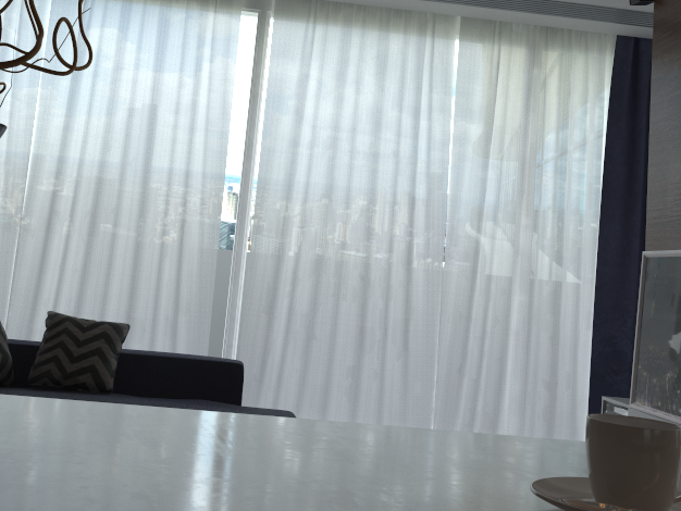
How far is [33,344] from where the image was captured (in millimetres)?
4743

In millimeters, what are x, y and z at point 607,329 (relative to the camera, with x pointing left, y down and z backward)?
(-1540, 419, -5716)

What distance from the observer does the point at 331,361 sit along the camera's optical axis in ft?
18.0

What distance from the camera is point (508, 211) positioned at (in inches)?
224

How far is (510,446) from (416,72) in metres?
4.49

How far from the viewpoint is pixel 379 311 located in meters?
5.57

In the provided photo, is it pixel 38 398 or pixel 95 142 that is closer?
pixel 38 398

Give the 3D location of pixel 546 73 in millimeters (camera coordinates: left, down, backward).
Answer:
(-1236, -1087, -5701)

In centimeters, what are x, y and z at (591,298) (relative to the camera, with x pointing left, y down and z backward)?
(-146, 24, -573)

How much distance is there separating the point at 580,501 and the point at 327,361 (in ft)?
15.2

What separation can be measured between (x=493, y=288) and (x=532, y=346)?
39 cm

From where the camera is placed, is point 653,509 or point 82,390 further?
point 82,390

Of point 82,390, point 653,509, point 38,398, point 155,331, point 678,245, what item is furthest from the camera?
point 155,331

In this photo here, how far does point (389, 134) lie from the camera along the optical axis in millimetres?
5616

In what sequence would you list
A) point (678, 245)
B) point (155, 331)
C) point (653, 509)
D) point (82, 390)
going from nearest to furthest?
point (653, 509), point (678, 245), point (82, 390), point (155, 331)

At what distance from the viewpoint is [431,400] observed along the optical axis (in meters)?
5.59

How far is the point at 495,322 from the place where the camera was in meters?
5.67

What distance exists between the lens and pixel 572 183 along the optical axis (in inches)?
226

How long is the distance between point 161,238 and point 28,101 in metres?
1.09

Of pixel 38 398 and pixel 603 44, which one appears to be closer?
pixel 38 398

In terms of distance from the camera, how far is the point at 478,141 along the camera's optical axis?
566 centimetres

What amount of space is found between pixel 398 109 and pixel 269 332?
4.84 ft

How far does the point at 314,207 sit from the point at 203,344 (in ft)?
3.24
